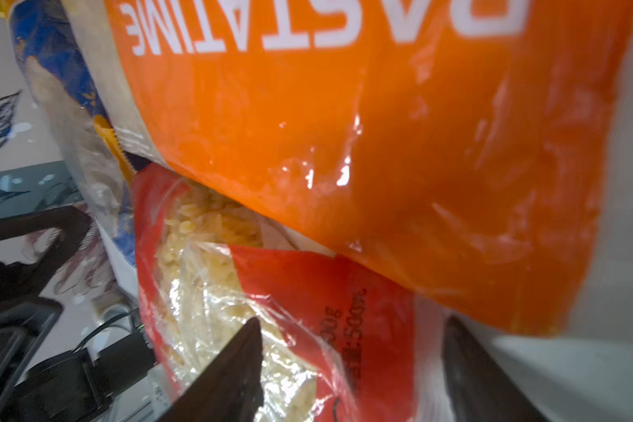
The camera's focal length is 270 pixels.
### how much to move the arm left or right and up or down so it lines up with the orange PASTATIME bag at (378, 85)
Use mm. Leave out the unit. Positive means right and down.
6, -77

### How far does the camera sit from the red pasta bag at (351, 358) in mm? Leave out the unit.
83

### How much distance separates the camera from the orange PASTATIME bag at (378, 85) in mm? Leave out the unit.
60

